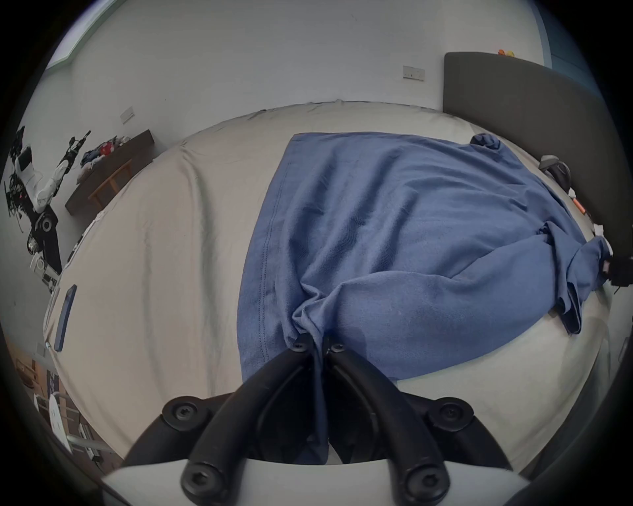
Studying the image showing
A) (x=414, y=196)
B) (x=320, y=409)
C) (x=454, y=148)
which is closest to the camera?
(x=320, y=409)

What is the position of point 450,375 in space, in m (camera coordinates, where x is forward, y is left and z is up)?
(0.092, -0.094, -0.085)

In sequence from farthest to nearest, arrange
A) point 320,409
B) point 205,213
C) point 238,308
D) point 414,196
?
point 205,213 → point 414,196 → point 238,308 → point 320,409

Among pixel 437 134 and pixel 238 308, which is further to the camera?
pixel 437 134

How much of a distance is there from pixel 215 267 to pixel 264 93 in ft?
4.26

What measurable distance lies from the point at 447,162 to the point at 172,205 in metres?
0.48

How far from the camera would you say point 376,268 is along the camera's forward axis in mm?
138

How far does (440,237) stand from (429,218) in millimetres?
28

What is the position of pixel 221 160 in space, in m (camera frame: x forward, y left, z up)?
(0.356, 0.216, 0.211)

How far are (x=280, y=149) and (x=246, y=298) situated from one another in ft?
1.07

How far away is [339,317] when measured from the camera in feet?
0.39

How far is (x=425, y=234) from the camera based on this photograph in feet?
0.51

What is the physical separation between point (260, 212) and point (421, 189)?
0.19 m

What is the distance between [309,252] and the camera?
0.16 meters

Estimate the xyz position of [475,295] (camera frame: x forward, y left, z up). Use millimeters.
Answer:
(112, -126, -33)

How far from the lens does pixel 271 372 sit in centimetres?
6.5

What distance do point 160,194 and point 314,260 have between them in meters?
0.39

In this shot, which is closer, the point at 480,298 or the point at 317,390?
the point at 317,390

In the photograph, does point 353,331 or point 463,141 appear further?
point 463,141

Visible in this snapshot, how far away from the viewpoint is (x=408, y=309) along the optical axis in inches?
4.38

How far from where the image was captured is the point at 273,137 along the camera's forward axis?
0.43 m

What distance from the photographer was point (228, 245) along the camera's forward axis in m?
0.17

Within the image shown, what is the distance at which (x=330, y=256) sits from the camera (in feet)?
0.49
